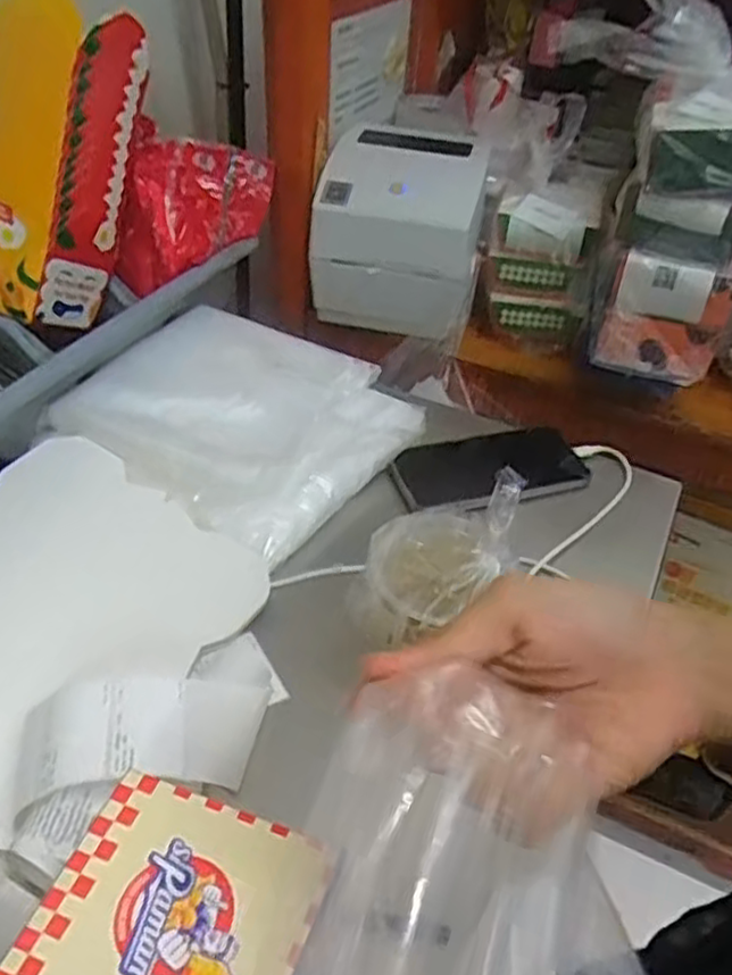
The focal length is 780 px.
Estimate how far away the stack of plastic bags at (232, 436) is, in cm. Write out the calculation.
Edge pixels: (41, 434), (422, 409)
Physical size ≈ 34.2 cm
Apparent size = √((422 - 41)² + (434 - 409)²) = 382 px
Depth = focal length · physical size / apparent size = 780 · 34.2 / 382 = 69.8 cm
